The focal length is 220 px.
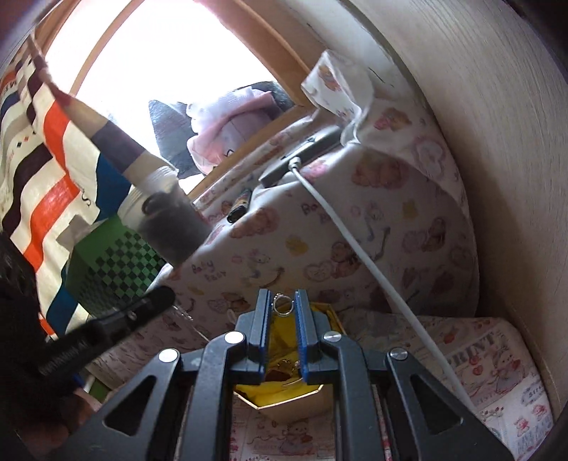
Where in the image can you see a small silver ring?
(282,305)

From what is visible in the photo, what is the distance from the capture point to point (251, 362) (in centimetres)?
7.0

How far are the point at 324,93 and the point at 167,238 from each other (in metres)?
0.241

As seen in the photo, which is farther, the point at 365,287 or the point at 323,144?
the point at 365,287

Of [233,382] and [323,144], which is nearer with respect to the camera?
[233,382]

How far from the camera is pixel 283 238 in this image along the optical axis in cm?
18.8

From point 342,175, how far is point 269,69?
0.762 ft

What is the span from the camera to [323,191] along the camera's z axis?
15.7cm

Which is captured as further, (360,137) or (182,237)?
(182,237)

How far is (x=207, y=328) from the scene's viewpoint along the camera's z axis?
0.897 ft

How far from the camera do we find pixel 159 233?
0.228 meters

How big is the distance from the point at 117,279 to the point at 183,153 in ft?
1.423

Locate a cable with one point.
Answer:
[355,248]

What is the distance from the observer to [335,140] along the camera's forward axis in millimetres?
180

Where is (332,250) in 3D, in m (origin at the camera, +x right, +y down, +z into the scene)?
(0.045, 0.010, 0.193)

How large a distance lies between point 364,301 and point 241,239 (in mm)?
146

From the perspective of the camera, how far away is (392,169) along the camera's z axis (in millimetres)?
147

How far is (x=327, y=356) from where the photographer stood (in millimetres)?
73

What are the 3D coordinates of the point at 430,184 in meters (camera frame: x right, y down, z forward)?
(0.127, -0.047, 0.151)
